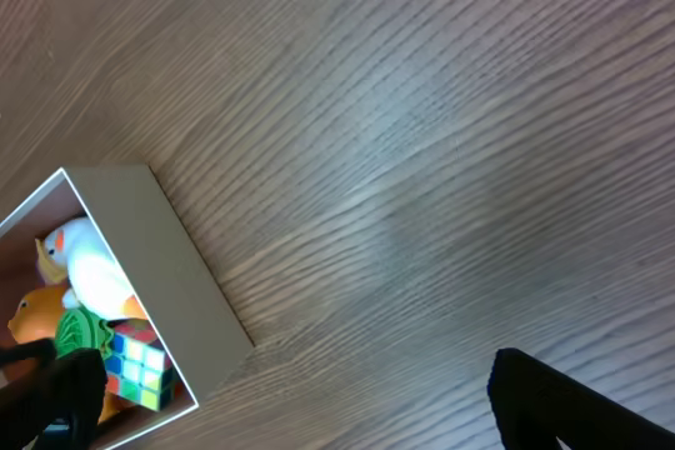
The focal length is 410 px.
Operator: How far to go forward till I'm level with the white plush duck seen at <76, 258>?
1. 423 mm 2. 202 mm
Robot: 2
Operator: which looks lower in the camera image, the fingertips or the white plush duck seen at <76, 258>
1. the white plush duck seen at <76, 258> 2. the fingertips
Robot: 2
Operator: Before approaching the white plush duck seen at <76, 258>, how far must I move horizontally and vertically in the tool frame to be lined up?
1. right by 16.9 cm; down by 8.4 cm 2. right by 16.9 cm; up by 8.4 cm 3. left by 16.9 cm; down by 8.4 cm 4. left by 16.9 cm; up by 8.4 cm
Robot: 3
